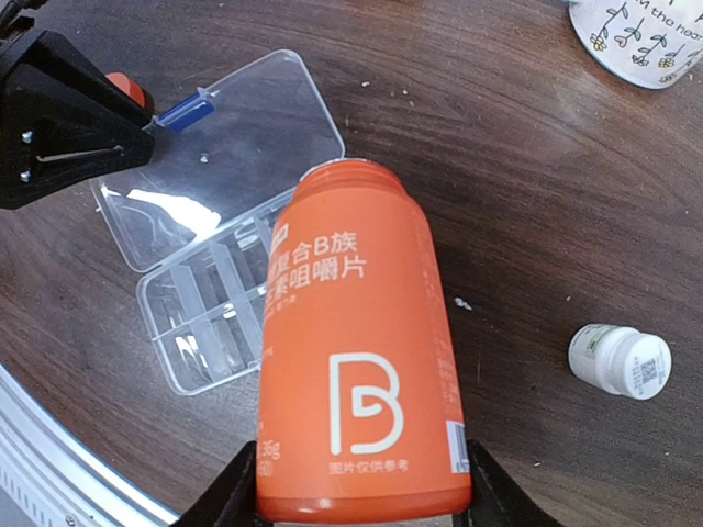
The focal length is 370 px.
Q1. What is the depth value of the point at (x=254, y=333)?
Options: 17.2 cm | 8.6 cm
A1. 17.2 cm

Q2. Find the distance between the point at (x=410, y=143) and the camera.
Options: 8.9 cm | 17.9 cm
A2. 17.9 cm

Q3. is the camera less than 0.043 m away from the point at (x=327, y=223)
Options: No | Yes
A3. No

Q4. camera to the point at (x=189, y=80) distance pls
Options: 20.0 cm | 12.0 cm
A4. 20.0 cm

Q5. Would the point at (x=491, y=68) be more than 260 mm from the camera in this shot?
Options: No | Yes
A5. No

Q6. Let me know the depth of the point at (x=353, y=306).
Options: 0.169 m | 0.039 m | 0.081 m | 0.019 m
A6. 0.081 m

